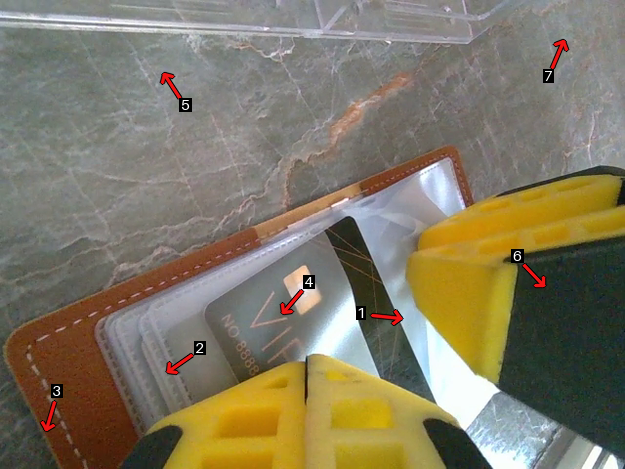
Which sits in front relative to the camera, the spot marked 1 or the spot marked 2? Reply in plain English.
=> The spot marked 2, by the look of it.
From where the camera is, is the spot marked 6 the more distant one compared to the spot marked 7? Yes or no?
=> No
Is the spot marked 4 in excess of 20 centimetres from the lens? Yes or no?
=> No
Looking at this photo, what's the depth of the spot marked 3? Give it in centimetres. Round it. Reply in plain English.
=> 7 centimetres from the camera.
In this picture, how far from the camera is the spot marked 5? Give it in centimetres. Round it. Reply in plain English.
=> 9 centimetres from the camera.
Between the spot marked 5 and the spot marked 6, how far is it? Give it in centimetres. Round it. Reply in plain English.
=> I'd say 10 centimetres.
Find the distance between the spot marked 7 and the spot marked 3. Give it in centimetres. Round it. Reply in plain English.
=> Estimated: 34 centimetres.
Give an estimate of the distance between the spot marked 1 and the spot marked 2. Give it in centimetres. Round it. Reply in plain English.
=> About 7 centimetres apart.
